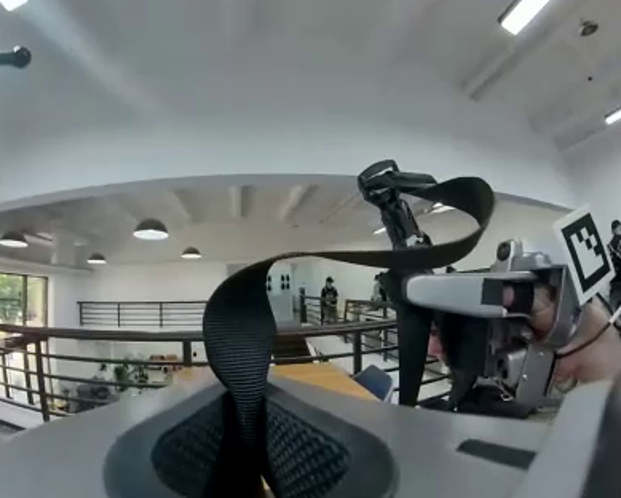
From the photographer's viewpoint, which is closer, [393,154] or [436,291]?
[436,291]

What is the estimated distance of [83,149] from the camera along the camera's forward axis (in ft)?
4.08

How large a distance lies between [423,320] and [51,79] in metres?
2.86

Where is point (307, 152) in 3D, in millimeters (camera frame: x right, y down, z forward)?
(-4, -705, 1723)

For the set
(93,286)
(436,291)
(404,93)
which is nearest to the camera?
(436,291)

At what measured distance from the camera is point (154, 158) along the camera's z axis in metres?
1.40

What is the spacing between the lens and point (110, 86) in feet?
4.40

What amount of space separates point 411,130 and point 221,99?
161.4 centimetres

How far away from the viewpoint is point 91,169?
1.25m

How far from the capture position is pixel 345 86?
74.78 inches

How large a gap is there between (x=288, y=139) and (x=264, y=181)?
0.36 m

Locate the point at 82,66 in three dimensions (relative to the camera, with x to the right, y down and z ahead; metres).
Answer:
(-1.784, -1.632, 1.144)

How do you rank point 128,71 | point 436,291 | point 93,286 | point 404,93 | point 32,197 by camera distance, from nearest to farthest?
point 436,291 → point 32,197 → point 128,71 → point 404,93 → point 93,286

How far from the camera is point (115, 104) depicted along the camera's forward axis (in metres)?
1.35

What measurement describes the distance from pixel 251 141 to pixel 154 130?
2.459 ft

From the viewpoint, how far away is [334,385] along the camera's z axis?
1.13 metres

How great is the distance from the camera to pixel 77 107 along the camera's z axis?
1.24 m

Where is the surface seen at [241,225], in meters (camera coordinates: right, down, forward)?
(-1.393, -0.488, 4.788)

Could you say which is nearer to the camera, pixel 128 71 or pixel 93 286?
pixel 128 71

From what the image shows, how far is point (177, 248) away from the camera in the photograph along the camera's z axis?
4.34 meters

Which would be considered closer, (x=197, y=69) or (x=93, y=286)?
(x=197, y=69)

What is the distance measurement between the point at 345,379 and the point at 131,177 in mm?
1866

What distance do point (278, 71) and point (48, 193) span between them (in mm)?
2126
